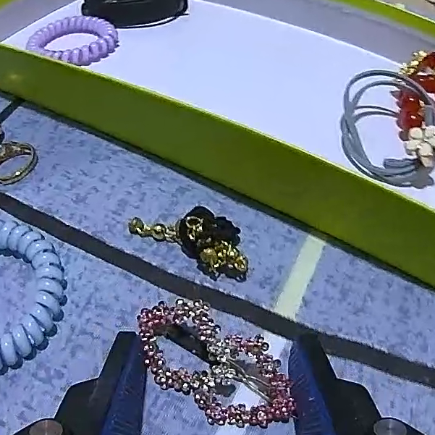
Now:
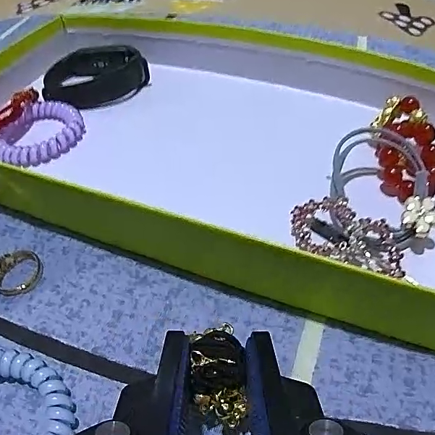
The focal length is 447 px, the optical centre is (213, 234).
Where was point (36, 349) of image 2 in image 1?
[38, 225]
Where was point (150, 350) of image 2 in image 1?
[148, 241]
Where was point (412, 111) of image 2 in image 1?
out of view
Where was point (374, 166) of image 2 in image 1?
[393, 109]
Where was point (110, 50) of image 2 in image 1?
out of view
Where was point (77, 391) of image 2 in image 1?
[70, 268]
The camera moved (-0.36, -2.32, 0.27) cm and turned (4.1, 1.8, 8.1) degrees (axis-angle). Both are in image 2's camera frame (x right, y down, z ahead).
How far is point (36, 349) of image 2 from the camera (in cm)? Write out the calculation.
Same point in image 1: (38, 225)
Lens distortion: too large to triangulate
Depth ≈ 14.4 cm
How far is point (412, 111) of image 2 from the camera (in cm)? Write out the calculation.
Same point in image 1: out of view, so can't triangulate
Depth ≈ 19.3 cm
